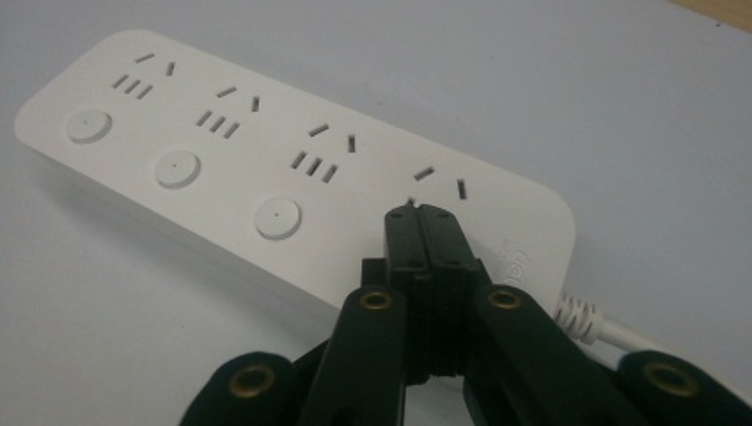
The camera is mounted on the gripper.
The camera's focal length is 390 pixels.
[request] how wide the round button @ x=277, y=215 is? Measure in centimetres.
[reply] Roughly 1.4 cm.
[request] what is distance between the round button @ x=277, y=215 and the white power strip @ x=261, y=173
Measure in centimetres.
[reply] 1.9 cm
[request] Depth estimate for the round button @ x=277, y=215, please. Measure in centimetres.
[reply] The depth is 12.2 cm.
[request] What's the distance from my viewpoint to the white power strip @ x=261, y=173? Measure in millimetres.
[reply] Roughly 131 mm.
